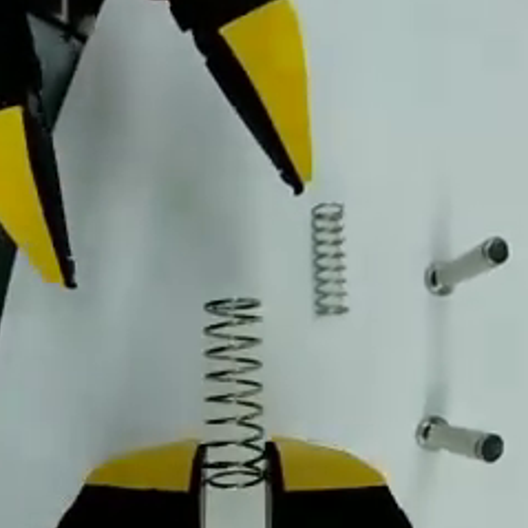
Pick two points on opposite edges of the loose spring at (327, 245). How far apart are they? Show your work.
True size ≈ 5.7 cm
Edge pixels: (326, 202), (330, 316)
Apparent size = √((330 - 326)² + (316 - 202)²) = 114 px
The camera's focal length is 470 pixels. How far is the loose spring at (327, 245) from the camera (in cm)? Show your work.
Distance = focal length · true size / apparent size = 470 · 5.7 / 114 = 23.5 cm
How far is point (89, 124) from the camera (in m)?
0.247
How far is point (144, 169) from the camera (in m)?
0.238
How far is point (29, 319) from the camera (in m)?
0.217
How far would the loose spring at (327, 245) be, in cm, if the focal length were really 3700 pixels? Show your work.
Distance = focal length · true size / apparent size = 3700 · 5.7 / 114 = 185.0 cm
